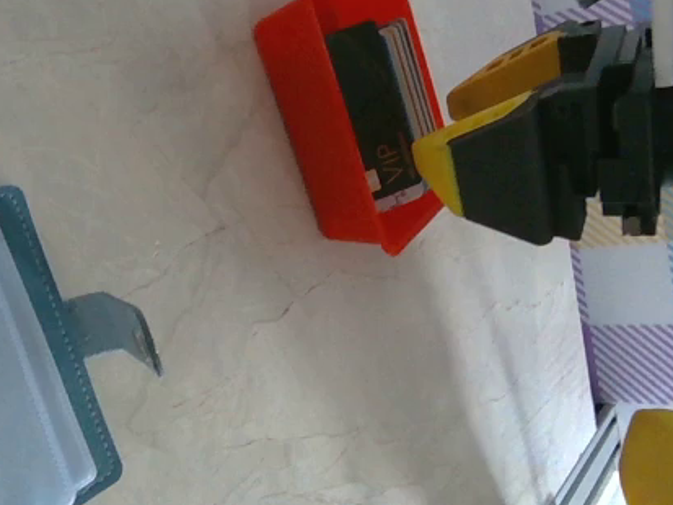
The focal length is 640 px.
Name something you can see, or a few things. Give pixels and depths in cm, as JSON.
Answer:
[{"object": "tray", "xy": [320, 124], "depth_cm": 29.3}]

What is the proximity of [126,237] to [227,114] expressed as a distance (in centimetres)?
7.8

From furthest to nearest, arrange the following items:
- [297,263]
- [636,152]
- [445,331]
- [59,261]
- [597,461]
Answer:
[597,461] > [445,331] > [297,263] > [636,152] > [59,261]

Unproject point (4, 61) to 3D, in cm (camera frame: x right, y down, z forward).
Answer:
(-10.7, -6.1, 19.5)

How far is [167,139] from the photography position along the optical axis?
0.248m

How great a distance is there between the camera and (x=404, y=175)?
32.5 centimetres

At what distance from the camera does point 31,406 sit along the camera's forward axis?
0.626 feet

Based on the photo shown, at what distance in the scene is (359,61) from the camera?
30.0 centimetres

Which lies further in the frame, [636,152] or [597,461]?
[597,461]

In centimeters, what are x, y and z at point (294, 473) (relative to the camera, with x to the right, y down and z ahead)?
(-2.0, 10.1, 29.9)

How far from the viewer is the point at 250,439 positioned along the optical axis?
0.910ft

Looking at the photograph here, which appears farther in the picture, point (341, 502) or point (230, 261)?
point (341, 502)

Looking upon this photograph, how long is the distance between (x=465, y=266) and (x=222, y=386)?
0.807 feet

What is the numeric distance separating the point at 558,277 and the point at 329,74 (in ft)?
1.399

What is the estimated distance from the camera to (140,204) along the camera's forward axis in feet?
0.776

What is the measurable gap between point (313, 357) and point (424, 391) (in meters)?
0.114

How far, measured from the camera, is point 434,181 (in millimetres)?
275

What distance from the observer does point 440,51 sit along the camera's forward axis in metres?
0.459
